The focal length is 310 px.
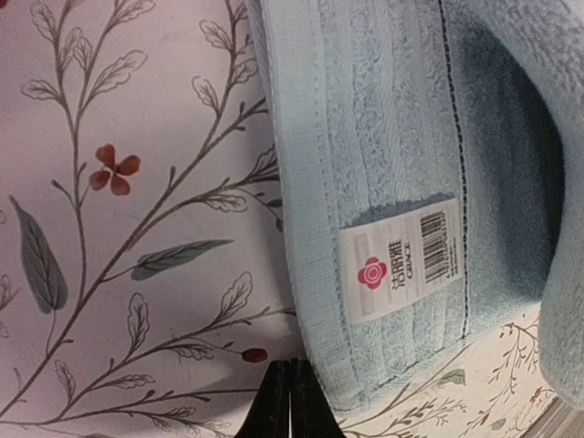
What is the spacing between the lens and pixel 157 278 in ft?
0.26

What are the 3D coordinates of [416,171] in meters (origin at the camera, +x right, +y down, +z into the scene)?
(0.041, -0.014, 0.093)

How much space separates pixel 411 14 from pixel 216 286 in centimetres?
10.9

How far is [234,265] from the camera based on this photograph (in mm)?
86

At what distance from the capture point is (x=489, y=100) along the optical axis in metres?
0.10

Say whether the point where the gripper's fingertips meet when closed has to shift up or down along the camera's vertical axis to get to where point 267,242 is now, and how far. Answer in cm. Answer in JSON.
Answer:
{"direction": "up", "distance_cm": 4.4}

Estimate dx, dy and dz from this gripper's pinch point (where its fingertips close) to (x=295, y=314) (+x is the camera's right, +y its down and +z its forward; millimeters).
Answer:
(2, -21, 0)

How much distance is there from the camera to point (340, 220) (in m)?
0.09

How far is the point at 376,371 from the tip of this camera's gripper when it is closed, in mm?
34

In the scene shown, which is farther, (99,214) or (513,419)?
(513,419)

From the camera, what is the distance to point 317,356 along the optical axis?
9.3 centimetres

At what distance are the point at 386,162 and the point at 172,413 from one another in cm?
10.7

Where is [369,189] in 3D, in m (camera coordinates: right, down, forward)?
(0.023, -0.007, 0.088)

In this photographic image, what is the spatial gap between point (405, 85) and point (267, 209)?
0.06 meters

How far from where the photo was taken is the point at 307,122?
7.9cm

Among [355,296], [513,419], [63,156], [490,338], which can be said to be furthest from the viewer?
[513,419]

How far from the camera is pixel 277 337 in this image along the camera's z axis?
0.305 ft

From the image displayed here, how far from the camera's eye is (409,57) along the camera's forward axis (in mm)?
87

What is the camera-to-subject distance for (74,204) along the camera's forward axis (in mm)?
70

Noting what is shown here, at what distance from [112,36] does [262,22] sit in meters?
0.04

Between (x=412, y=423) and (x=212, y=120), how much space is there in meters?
0.16

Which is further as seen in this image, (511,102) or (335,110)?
(511,102)

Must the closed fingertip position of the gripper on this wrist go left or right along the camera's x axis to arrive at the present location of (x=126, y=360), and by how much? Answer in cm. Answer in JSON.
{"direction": "left", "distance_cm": 5.0}

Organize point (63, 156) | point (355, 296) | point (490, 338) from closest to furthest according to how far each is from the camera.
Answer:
point (63, 156)
point (355, 296)
point (490, 338)

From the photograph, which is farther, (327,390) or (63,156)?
(327,390)

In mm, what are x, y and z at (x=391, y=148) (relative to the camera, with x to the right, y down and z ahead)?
(31, -20, 89)

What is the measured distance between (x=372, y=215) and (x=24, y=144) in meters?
0.10
